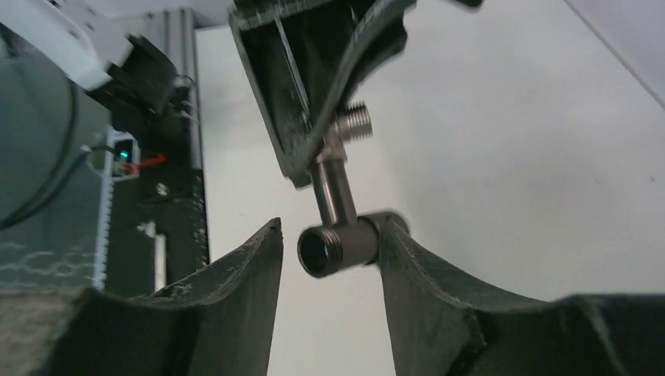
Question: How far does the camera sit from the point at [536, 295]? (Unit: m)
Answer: 0.387 m or so.

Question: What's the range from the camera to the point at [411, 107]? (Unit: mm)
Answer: 520 mm from the camera.

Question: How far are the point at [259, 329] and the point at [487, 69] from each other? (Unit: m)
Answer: I get 0.589 m.

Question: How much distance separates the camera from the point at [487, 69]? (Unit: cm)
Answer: Around 56.1 cm.

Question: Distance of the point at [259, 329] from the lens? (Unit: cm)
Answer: 10.0 cm.

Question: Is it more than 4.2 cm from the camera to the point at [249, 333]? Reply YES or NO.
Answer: YES.

